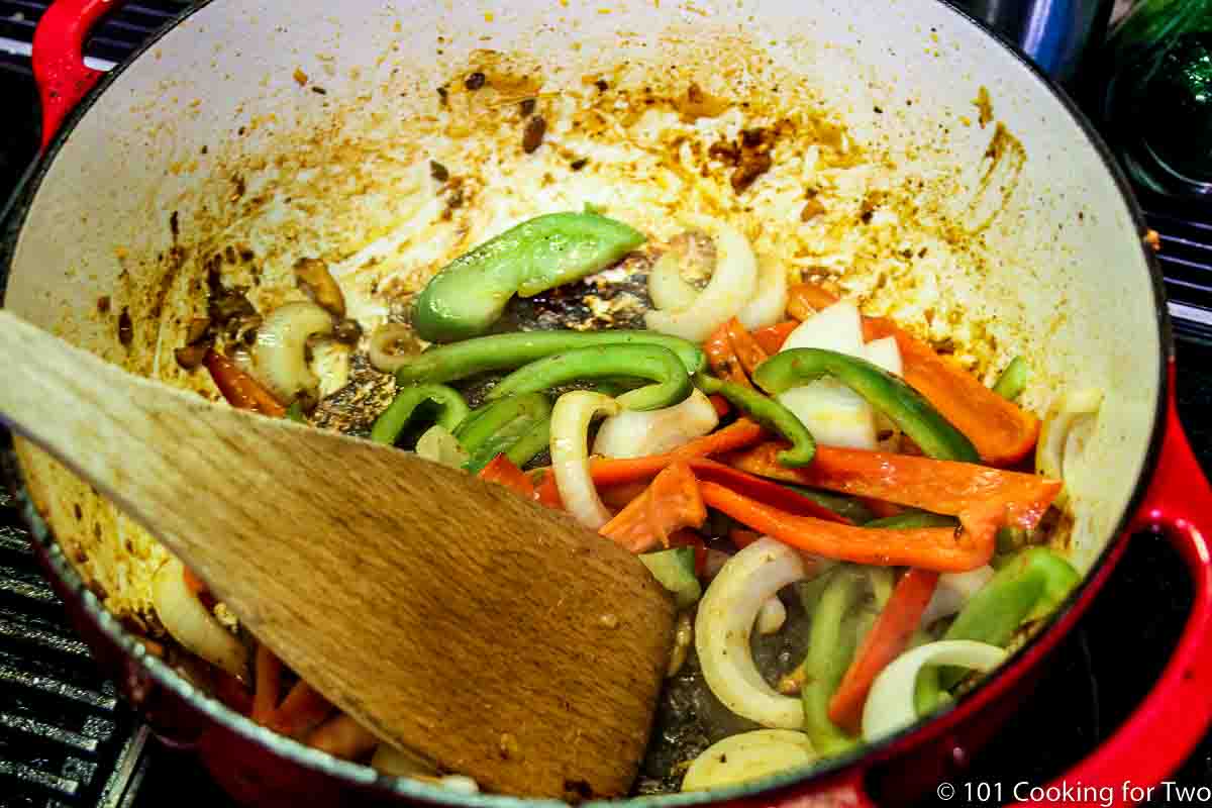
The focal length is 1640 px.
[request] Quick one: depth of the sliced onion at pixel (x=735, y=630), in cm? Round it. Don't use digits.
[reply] forty-one centimetres
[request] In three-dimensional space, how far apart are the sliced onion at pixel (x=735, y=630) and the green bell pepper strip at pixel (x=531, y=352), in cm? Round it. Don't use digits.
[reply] eleven centimetres
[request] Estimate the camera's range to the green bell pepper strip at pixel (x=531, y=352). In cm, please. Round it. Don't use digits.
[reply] forty-seven centimetres
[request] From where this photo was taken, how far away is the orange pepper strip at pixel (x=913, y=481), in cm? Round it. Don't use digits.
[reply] forty-two centimetres
